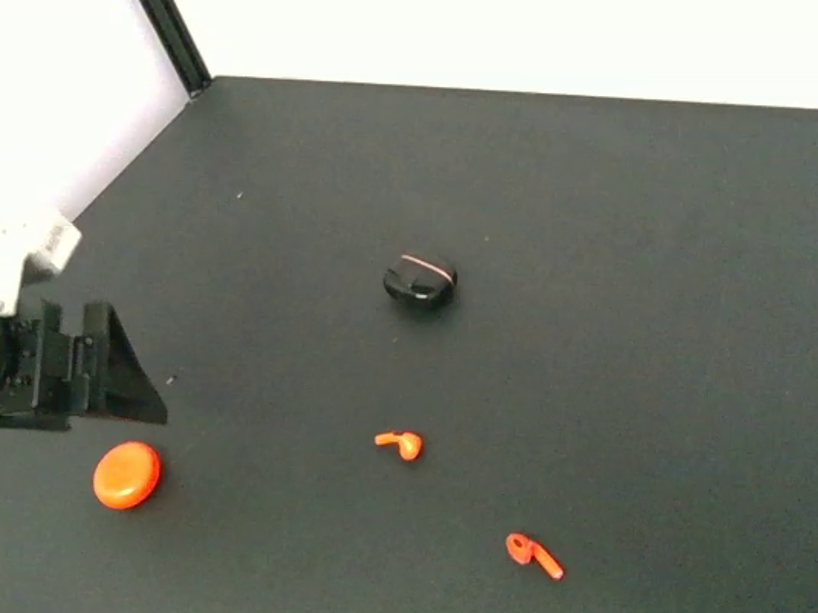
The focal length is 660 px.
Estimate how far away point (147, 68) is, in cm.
84.0
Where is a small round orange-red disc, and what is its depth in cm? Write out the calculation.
Location: (129, 471)
Edge pixels: (94, 475), (159, 475)
Apparent size = 159 − 94 = 65 px
Actual size ≈ 4.8 cm
Distance from the camera = focal length × actual size / apparent size = 660 × 4.8 / 65 = 48.7 cm
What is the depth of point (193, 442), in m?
0.489
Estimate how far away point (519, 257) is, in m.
0.505
